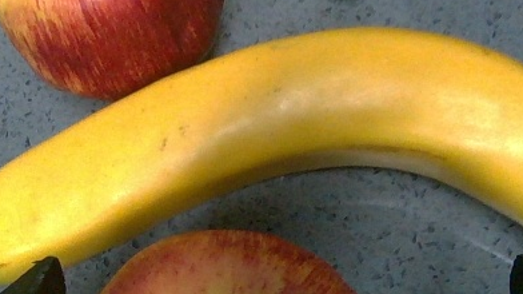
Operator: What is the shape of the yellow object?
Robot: Long and curved
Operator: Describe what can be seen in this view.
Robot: A yellow banana stretches across a grey speckled surface. There is a red and yellow apple above it and another below it, both partly cut off by the edges of the photo. Small dark parts, likely the gripper's fingertips, show at the two bottom corners.
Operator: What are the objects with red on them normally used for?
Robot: They are normally eaten as food.
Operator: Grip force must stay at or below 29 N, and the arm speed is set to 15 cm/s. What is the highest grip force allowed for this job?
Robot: The highest grip force allowed is 29 N.
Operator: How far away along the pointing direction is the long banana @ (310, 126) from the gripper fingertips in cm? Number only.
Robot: 4.6
